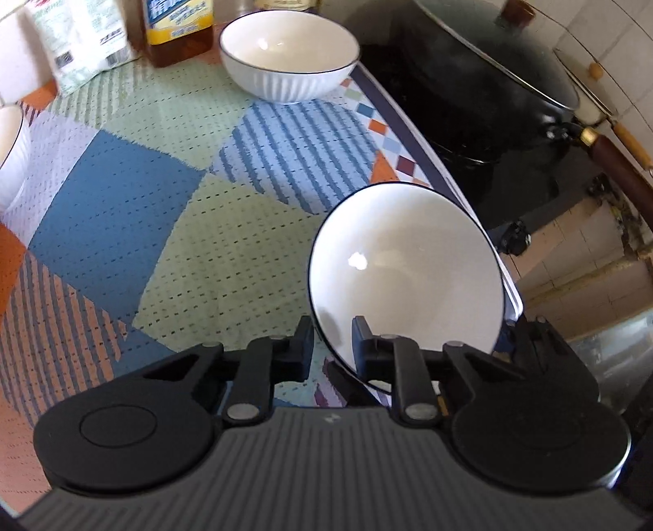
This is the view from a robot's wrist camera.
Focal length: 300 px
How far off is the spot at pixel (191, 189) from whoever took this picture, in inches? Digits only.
8.0
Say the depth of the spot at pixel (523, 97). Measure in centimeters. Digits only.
21.9
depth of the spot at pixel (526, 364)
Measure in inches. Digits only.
5.6
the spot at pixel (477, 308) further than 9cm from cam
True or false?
True
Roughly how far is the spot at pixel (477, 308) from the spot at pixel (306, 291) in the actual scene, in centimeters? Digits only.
10.9
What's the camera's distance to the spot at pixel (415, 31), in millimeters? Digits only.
250
